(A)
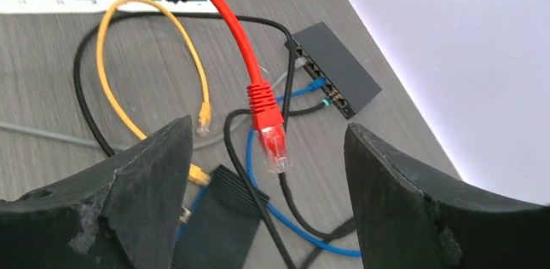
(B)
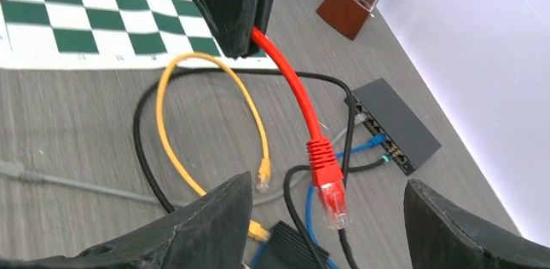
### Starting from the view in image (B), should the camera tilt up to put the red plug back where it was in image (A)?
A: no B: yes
A

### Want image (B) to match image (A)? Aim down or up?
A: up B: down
B

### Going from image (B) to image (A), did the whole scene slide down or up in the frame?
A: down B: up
B

